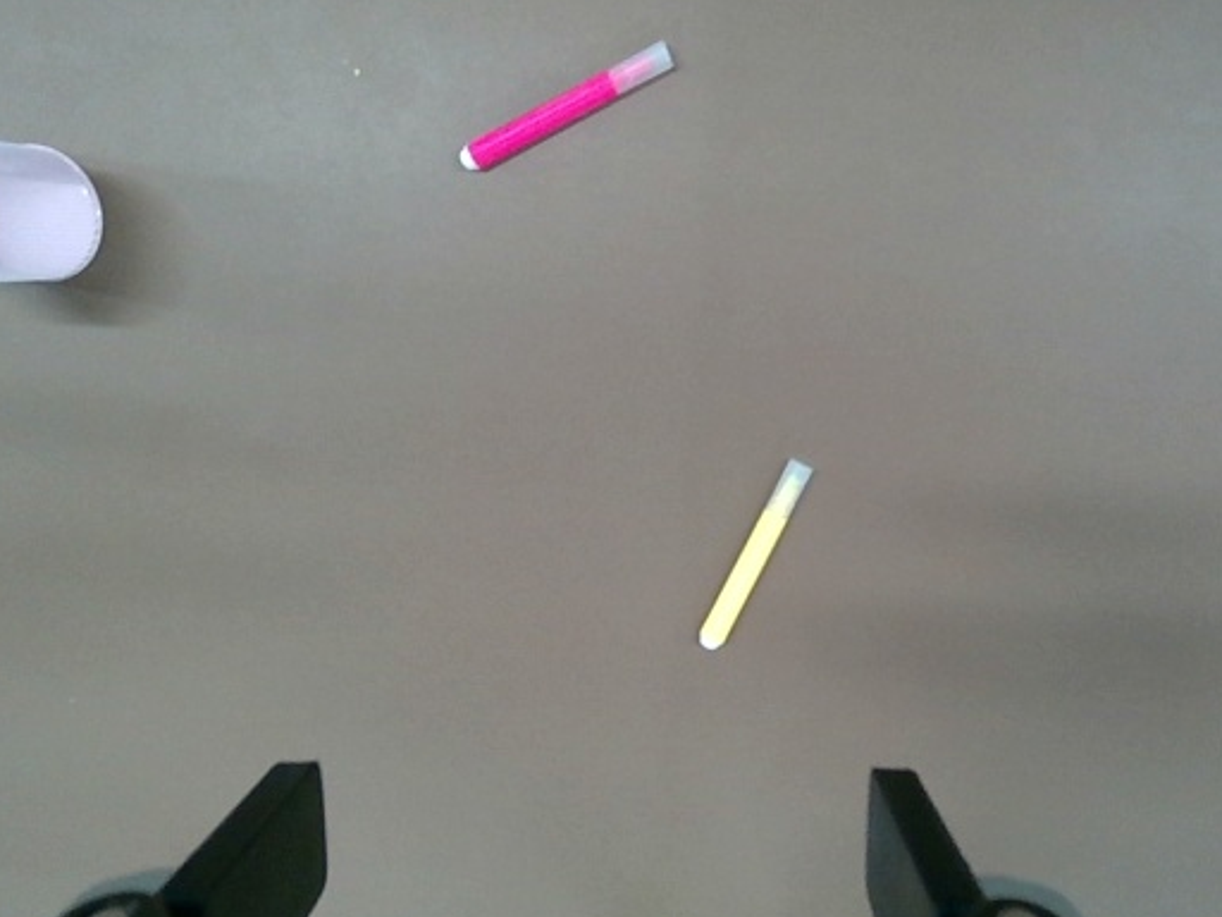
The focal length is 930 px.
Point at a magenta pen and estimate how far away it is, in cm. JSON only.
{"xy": [600, 91], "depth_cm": 51.6}
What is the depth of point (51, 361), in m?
0.57
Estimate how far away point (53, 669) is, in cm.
61.9
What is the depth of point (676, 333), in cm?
54.8
